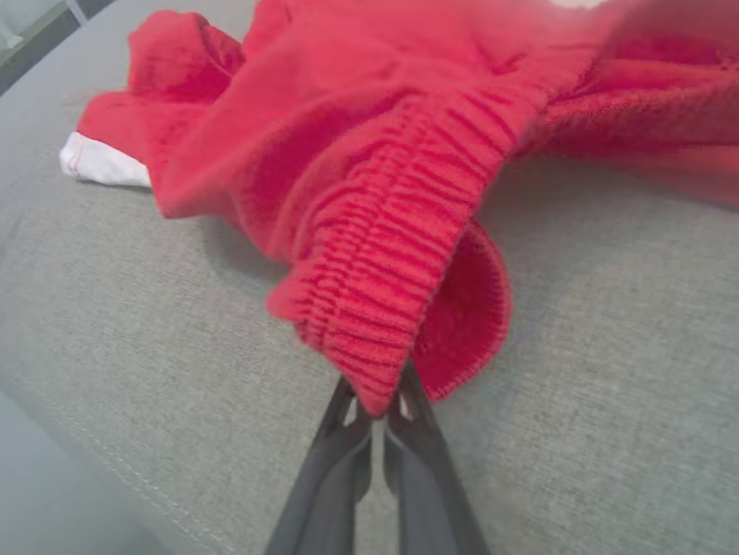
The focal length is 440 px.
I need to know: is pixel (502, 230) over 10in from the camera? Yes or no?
No
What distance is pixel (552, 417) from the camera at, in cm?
Approximately 12.0cm
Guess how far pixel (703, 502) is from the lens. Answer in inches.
Approximately 3.8in
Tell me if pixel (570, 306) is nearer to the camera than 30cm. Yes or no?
Yes
